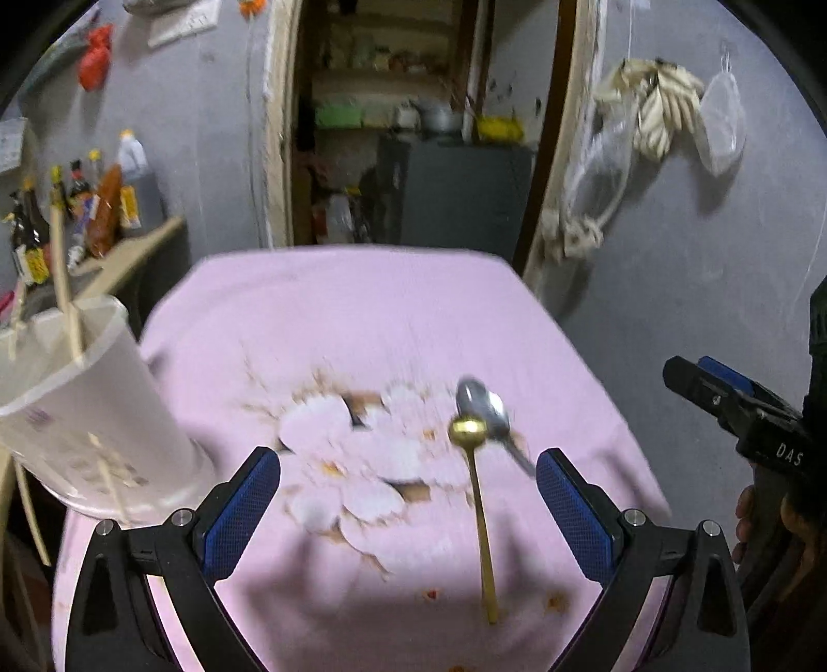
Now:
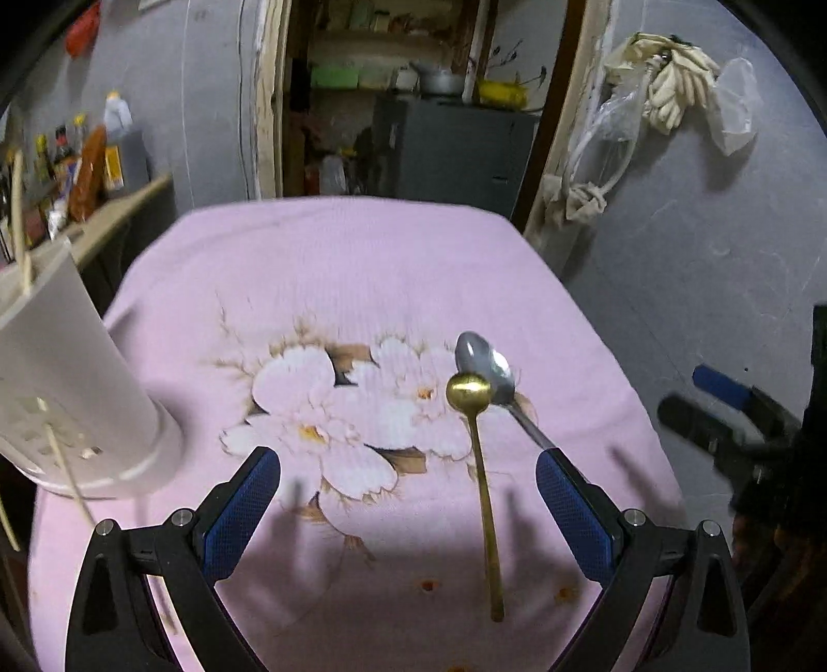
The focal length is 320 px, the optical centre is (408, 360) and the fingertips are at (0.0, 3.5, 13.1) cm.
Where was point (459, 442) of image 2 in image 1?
[458, 474]
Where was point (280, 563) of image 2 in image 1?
[303, 577]
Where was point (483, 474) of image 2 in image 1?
[479, 501]
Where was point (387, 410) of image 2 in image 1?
[397, 449]
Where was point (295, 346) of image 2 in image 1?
[315, 393]
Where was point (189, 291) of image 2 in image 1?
[214, 340]
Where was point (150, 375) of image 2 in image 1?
[183, 415]
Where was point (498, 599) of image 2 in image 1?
[493, 604]
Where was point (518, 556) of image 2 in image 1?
[512, 570]
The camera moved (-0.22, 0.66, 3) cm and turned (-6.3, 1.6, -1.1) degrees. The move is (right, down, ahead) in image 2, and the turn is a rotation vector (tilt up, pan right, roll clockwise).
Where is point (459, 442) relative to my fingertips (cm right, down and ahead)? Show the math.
Same point in image 1: (458, 474)
Lens distortion: too large to triangulate
Depth by eye ≈ 17.5 cm
Right of the camera ≈ 2.9 cm
Down from the camera ≈ 4.6 cm
From the fingertips = (right, down, depth) − fingertips = (2.9, 4.6, 17.5) − (0.0, 3.5, 13.1) = (2.9, 1.1, 4.4) cm
Between the fingers? no
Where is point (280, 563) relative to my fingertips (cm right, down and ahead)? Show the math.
Same point in image 1: (303, 577)
Lens distortion: too large to triangulate
Depth by eye ≈ 11.6 cm
Right of the camera ≈ -5.9 cm
Down from the camera ≈ 9.3 cm
From the fingertips = (right, down, depth) − fingertips = (-5.9, 9.3, 11.6) − (0.0, 3.5, 13.1) = (-5.9, 5.8, -1.5) cm
Between the fingers? no
